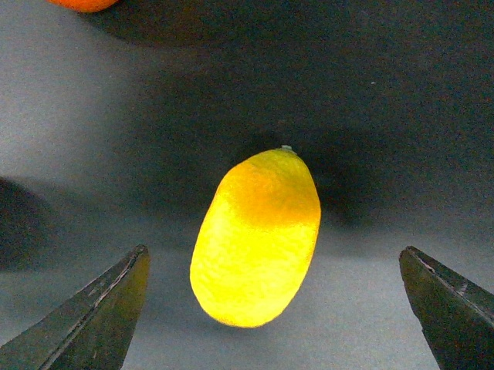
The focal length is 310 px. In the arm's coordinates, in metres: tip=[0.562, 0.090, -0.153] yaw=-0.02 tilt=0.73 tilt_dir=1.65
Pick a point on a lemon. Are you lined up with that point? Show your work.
Lemon: at (256, 240)
Where the gripper would land if it went straight down: (270, 256)
Gap right in the image: about -0.005 m
Gap up in the image: about 0.006 m
Image right, in the arm's axes = (cos(yaw), sin(yaw)) = (cos(-0.02), sin(-0.02)) = (1.000, -0.020)
Image up, in the arm's axes = (-sin(yaw), cos(yaw)) = (0.020, 1.000)
Move = gap right * image right + gap up * image up = -0.005 * (1.000, -0.020) + 0.006 * (0.020, 1.000) = (-0.005, 0.006) m
Target = tip + move = (0.562, 0.090) + (-0.005, 0.006) = (0.557, 0.096) m
Length of the move = sqrt((-0.005)^2 + 0.006^2) = 0.008 m
Lined up (within 0.02 m)? 0.008 < 0.02, so yes
